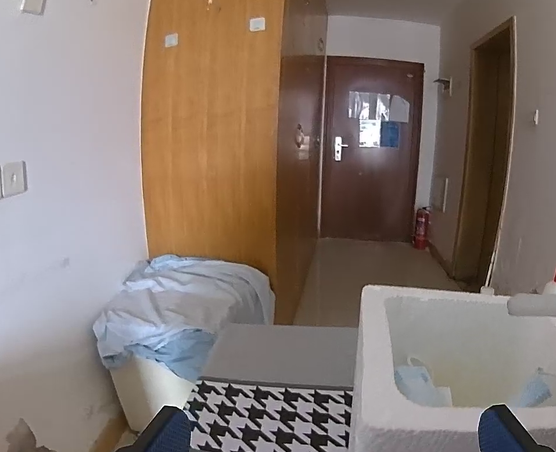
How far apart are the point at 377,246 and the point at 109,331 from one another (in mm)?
3087

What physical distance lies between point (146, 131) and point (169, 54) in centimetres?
34.2

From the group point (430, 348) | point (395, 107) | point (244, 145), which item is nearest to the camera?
point (430, 348)

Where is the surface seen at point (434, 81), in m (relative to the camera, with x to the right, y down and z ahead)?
(1.506, -1.569, 3.224)

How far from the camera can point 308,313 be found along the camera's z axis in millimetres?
2204

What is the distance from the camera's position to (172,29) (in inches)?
52.20

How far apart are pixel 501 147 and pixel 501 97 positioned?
0.43 m

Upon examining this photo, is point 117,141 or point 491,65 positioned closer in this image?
point 117,141

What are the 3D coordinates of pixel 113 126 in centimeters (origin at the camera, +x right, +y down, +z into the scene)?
(-63.3, -40.7, 124.3)

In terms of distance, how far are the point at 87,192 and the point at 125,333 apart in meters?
0.50

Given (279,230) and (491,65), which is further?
(491,65)

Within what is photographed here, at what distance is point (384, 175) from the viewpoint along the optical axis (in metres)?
3.75

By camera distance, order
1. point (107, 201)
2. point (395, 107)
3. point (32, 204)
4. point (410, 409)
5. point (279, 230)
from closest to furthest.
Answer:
point (410, 409)
point (32, 204)
point (107, 201)
point (279, 230)
point (395, 107)

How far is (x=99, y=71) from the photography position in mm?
1105

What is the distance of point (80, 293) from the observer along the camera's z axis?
3.537 ft

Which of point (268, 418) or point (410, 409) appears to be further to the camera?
point (268, 418)

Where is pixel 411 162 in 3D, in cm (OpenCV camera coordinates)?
(141.0, -73.6, 367.0)

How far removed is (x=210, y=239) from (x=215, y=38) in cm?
84.9

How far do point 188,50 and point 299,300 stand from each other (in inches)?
65.39

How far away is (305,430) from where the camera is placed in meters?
0.33

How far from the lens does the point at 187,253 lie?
1538 millimetres

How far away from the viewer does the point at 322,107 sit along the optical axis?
3701 mm

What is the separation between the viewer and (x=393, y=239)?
3881mm
